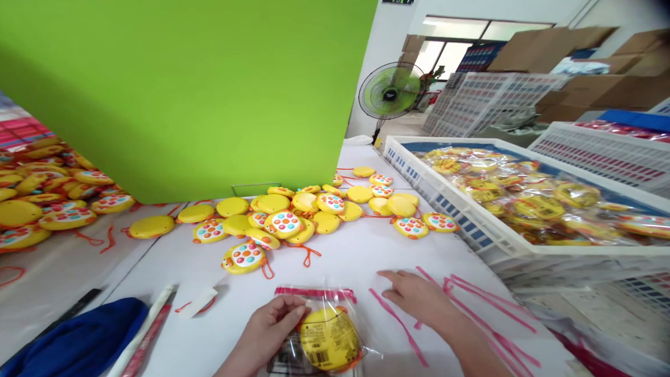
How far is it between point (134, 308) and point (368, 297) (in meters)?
0.43

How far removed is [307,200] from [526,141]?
2.77 metres

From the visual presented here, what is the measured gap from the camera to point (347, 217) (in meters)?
0.52

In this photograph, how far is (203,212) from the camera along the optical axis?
1.469 ft

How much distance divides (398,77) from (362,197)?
1428mm

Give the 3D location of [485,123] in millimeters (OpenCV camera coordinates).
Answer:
(1992, -1144, 2706)

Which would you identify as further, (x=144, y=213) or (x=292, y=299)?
(x=144, y=213)

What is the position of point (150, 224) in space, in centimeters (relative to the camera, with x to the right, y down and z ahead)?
(-45.8, 12.0, 38.7)

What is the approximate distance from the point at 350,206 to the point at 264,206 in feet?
0.81

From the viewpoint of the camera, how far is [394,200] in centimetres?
56.0

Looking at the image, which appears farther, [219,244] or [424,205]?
[424,205]

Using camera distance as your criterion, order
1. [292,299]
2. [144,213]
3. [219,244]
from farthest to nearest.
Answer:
1. [144,213]
2. [219,244]
3. [292,299]

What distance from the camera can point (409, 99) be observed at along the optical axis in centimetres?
158.4

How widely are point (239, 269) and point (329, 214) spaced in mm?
271

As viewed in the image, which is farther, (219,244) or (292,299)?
(219,244)

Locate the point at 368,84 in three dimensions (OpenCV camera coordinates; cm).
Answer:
(24.7, -107.6, 146.4)

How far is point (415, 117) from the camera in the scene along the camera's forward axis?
200.41 inches

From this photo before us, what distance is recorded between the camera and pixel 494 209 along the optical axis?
0.56m

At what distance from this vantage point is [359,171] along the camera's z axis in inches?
30.70

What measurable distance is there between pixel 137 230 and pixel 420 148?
1.21 metres

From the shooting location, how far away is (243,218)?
1.416 feet

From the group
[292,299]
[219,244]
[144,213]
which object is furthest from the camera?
[144,213]

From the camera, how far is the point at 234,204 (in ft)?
1.61
